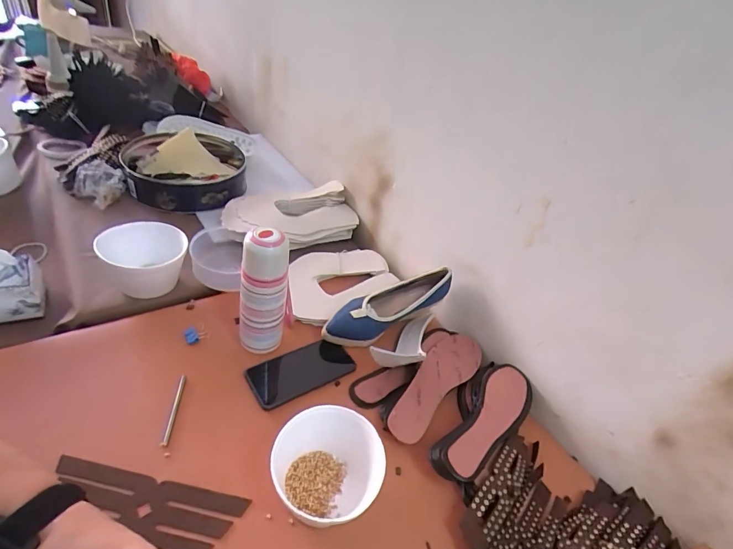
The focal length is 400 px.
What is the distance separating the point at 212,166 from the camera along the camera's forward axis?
3.059ft

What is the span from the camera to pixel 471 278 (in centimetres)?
67.8

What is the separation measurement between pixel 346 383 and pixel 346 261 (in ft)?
0.898

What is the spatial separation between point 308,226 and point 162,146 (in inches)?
16.80

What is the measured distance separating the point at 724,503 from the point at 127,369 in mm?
776

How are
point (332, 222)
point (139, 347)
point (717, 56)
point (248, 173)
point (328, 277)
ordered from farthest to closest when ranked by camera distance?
point (248, 173)
point (332, 222)
point (328, 277)
point (139, 347)
point (717, 56)

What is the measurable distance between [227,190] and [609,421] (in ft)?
2.623

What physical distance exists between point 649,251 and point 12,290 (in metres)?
0.876

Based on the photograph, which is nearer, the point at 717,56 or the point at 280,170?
the point at 717,56

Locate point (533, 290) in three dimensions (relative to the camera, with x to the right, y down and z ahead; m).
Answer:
(0.250, 0.024, 0.598)

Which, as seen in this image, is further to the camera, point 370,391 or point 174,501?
point 370,391

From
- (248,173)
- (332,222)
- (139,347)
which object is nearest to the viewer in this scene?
(139,347)

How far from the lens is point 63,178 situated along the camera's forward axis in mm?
822

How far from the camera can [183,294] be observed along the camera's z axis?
0.682 m

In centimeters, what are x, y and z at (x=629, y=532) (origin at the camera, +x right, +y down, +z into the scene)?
(30.7, 30.0, 46.4)

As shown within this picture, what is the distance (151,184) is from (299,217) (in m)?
0.298

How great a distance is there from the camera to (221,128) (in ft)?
3.269

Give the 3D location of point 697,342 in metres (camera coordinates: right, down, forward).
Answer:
(0.371, 0.077, 0.446)

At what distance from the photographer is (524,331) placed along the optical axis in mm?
622

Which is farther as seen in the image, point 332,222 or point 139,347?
point 332,222

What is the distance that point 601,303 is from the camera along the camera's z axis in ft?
1.722

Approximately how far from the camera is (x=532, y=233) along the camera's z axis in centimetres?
57.3

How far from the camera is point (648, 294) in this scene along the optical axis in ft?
1.564
